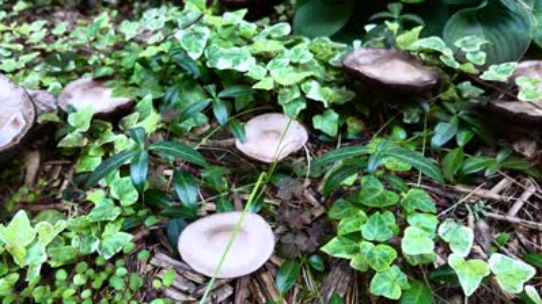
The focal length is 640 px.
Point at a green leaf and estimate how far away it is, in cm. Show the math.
Location: (492, 30)
Opposite edges: (450, 19), (530, 41)
Apparent size = √((530 - 450)² + (41 - 19)²) = 83 px
Real size ≈ 8.9 cm
Depth = focal length · real size / apparent size = 640 · 8.9 / 83 = 68.6 cm
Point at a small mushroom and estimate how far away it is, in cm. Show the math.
Location: (391, 69)
Opposite edges: (345, 59), (439, 82)
Apparent size = √((439 - 345)² + (82 - 59)²) = 97 px
Real size ≈ 9.4 cm
Depth = focal length · real size / apparent size = 640 · 9.4 / 97 = 62.0 cm
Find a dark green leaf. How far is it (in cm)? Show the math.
Location: (417, 162)
Opposite edges: (389, 149), (443, 179)
Apparent size = √((443 - 389)² + (179 - 149)²) = 62 px
Real size ≈ 5.3 cm
Depth = focal length · real size / apparent size = 640 · 5.3 / 62 = 54.7 cm
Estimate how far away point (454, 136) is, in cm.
63.4
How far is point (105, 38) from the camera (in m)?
0.751
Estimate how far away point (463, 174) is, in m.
0.596
